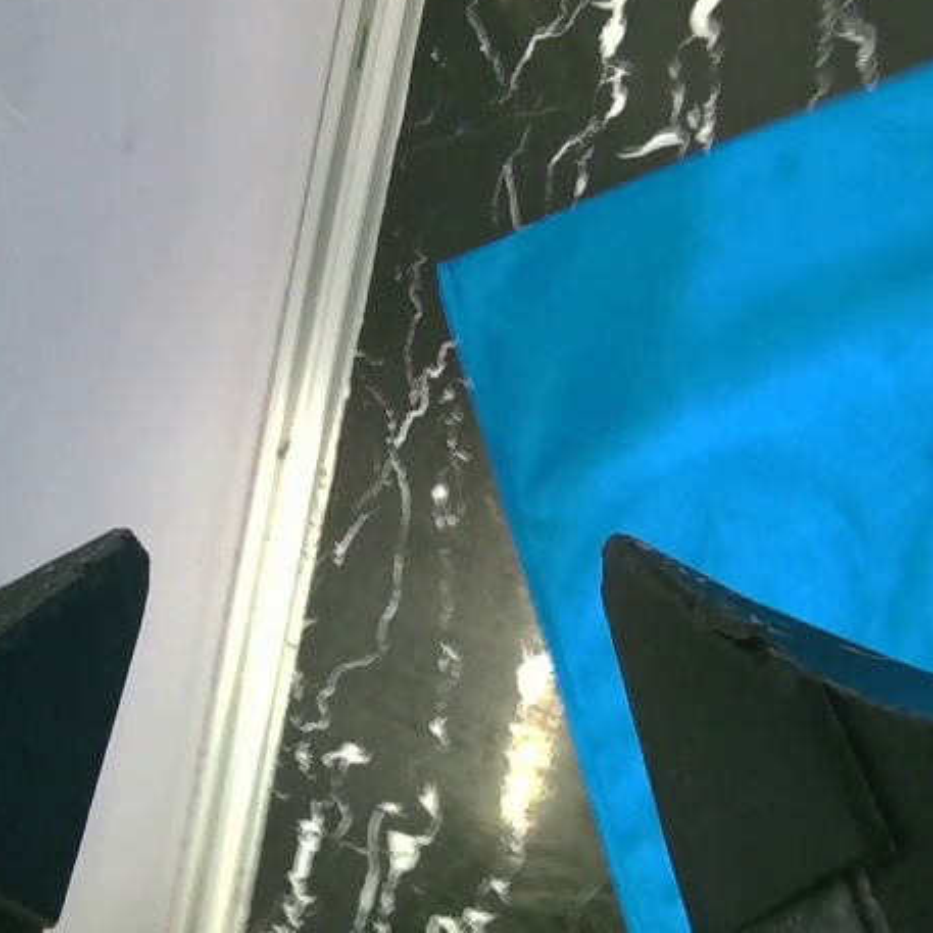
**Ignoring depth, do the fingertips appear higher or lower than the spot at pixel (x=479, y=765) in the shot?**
In the shot, the fingertips appear higher than the spot at pixel (x=479, y=765).

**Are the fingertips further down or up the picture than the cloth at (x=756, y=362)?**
In the picture, the fingertips appear further down.

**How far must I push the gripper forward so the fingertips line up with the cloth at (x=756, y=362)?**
It's 13.2 cm.

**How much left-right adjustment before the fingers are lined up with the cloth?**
Just about 13.7 cm to the right.

